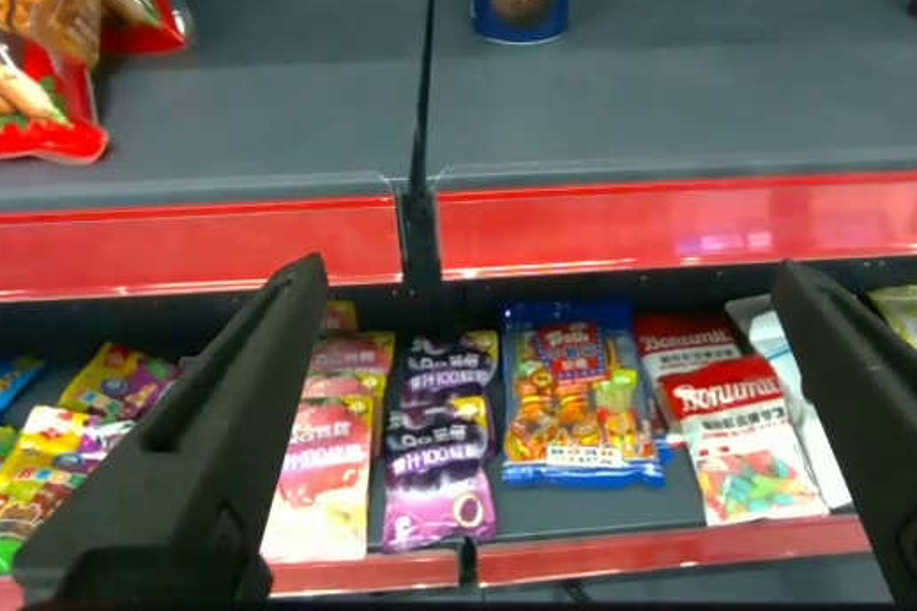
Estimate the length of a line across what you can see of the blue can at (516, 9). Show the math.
True span ~ 6.1 cm
Endpoints: (472, 9), (568, 9)
Span in pixels = 568 - 472 = 96 px
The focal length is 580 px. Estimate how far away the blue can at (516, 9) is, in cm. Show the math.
Distance from the camera = focal length * true span / span in pixels = 580 * 6.1 / 96 = 36.9 cm
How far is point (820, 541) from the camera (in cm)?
58.8
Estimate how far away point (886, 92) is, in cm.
31.5
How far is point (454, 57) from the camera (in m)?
0.36
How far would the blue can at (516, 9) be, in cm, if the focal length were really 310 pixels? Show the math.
Distance from the camera = focal length * true span / span in pixels = 310 * 6.1 / 96 = 19.7 cm
